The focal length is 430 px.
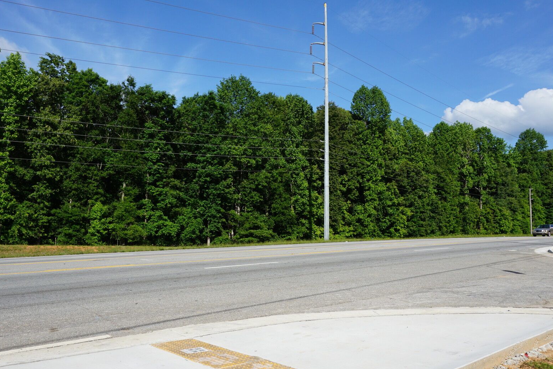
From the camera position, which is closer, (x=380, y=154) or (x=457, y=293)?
(x=457, y=293)

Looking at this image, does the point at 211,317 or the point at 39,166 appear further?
the point at 39,166

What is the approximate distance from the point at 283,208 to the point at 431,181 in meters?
30.0

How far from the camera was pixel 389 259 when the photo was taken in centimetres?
1611

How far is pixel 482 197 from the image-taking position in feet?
249

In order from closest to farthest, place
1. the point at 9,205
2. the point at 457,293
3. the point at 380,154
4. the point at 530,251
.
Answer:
the point at 457,293 → the point at 530,251 → the point at 9,205 → the point at 380,154

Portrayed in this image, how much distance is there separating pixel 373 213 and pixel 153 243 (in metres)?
27.1

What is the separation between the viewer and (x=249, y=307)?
738 cm

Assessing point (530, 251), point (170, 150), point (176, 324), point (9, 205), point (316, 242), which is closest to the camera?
point (176, 324)

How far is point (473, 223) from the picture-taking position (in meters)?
70.7

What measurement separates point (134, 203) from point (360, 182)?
2856 centimetres

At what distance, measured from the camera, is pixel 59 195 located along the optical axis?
134ft

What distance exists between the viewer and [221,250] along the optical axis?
19.7 metres

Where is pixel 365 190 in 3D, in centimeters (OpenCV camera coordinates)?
(1141, 82, 5508)

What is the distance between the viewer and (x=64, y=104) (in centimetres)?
4602

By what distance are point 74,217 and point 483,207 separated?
66364 mm

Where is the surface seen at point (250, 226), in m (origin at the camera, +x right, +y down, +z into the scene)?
(-2.61, 4.15, 42.17)

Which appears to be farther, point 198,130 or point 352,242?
point 198,130

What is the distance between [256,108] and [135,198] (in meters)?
20.7

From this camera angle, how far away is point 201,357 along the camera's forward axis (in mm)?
4449

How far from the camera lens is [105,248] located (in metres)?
20.3

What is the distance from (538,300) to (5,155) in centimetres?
4090

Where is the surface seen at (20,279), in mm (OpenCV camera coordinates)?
(-6226, 2309, 10297)
